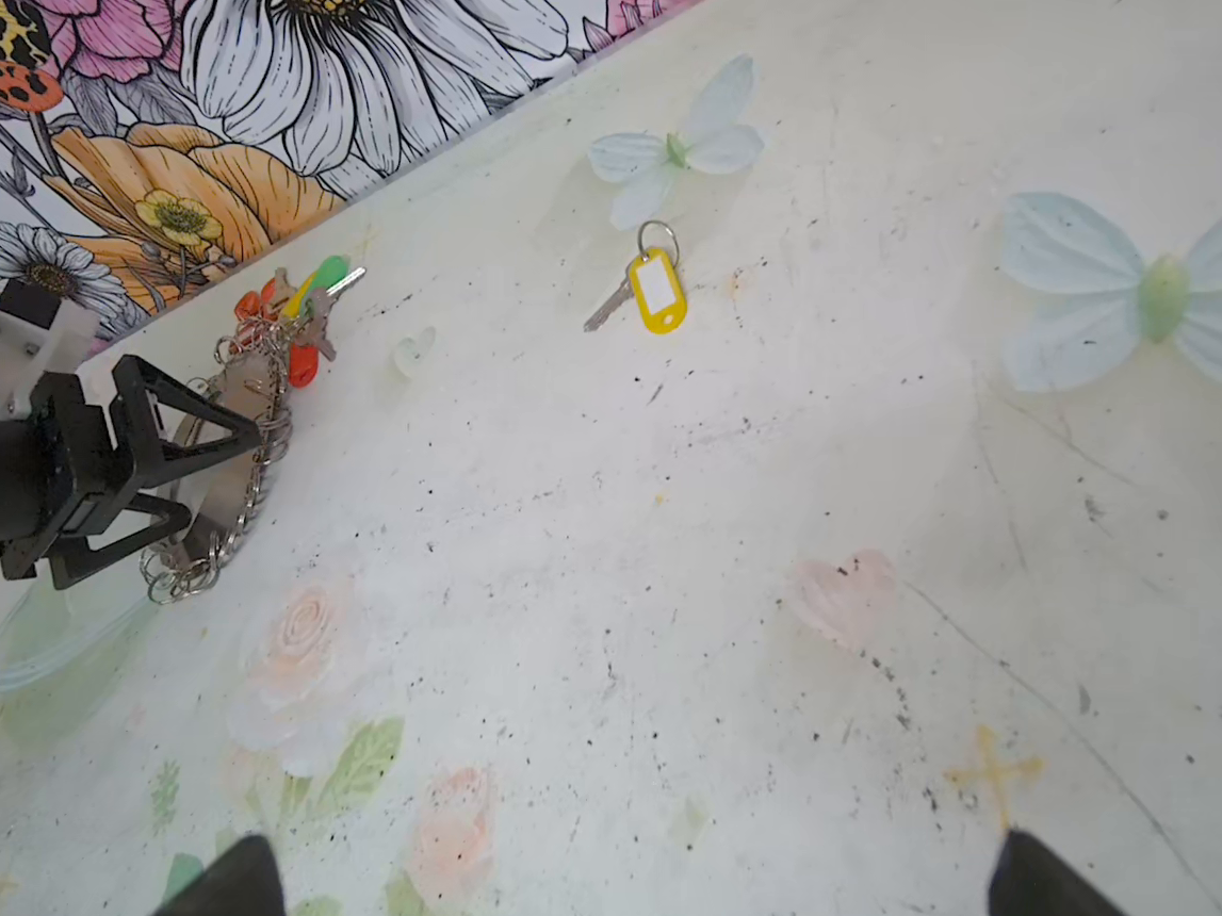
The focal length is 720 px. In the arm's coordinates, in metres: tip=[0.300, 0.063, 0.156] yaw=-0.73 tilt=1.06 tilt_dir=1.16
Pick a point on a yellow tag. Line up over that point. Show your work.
Yellow tag: at (656, 293)
Going straight down, the gripper lands at: (877, 885)
Error right in the image ~ -0.064 m
Error up in the image ~ 0.237 m
Image right, in the arm's axes = (cos(yaw), sin(yaw)) = (cos(-0.73), sin(-0.73)) = (0.745, -0.667)
Image up, in the arm's axes = (-sin(yaw), cos(yaw)) = (0.667, 0.745)
Move = error right * image right + error up * image up = -0.064 * (0.745, -0.667) + 0.237 * (0.667, 0.745) = (0.110, 0.219) m
Target = tip + move = (0.300, 0.063) + (0.110, 0.219) = (0.410, 0.282) m
Distance to move = sqrt(0.110**2 + 0.219**2) = 0.245 m
Already lined up (within 0.02 m)? 0.245 >= 0.02, so no
